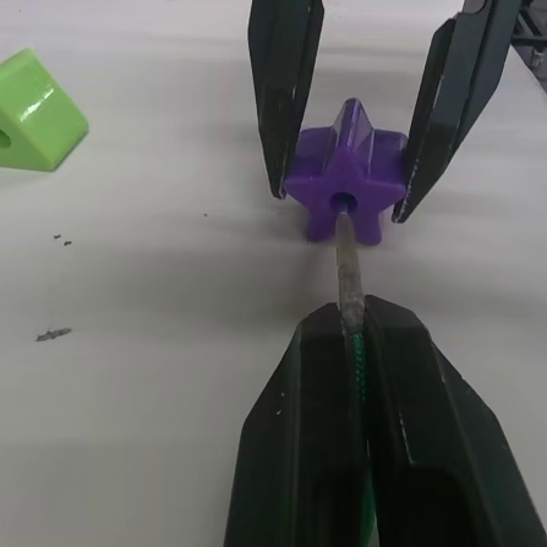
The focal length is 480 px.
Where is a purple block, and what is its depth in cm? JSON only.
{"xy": [348, 168], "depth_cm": 12.2}
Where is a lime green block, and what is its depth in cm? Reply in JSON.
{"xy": [21, 122], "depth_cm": 15.2}
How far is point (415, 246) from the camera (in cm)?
14.1
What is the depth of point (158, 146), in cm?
17.5
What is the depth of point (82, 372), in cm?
10.7
